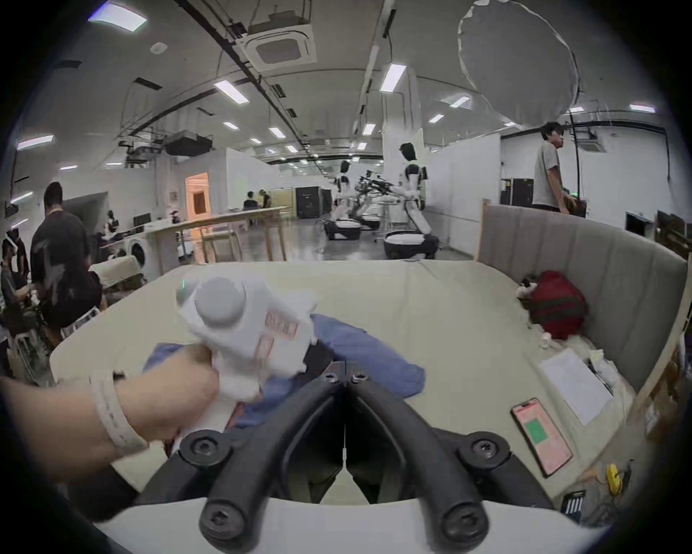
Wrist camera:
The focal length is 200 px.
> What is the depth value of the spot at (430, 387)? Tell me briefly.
Maybe 1.1 feet.
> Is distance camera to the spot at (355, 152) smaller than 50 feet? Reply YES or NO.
YES
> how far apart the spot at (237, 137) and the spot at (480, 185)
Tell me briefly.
roughly 28.6 feet
